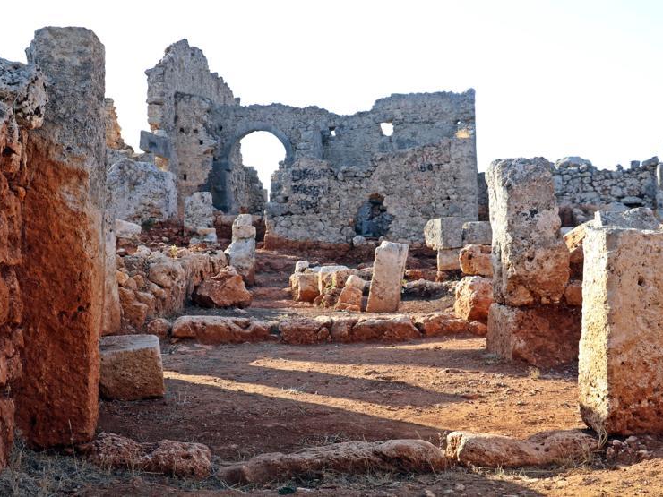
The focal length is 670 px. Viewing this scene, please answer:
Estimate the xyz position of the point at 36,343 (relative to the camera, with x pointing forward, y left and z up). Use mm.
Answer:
(3532, 1567, -504)

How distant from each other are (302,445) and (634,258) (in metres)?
2.39

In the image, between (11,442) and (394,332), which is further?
(394,332)

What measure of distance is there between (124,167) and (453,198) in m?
9.29

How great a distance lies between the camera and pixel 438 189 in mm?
18973

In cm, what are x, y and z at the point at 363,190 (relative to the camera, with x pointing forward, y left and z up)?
(1889, -89, 164)

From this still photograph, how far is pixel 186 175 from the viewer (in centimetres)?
2381

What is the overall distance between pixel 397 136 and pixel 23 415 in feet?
73.1

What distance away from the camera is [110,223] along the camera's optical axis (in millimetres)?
7224

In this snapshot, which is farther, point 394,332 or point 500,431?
point 394,332

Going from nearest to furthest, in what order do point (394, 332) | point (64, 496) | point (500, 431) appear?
point (64, 496), point (500, 431), point (394, 332)

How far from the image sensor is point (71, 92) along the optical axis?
3.76m

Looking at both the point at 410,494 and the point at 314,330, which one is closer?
the point at 410,494

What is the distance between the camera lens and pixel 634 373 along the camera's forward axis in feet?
13.6

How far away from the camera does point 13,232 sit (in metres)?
3.35

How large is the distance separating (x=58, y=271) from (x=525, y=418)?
3413 mm

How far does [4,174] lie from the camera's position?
10.3 feet

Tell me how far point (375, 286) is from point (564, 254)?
4.74 meters

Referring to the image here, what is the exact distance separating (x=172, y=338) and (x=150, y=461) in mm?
5043

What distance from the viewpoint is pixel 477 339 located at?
8.42 meters

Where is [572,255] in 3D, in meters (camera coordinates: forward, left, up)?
(6.90, -2.46, -0.07)

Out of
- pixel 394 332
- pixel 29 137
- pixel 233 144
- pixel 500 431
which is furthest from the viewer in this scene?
pixel 233 144

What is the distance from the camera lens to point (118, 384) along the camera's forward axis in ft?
16.0
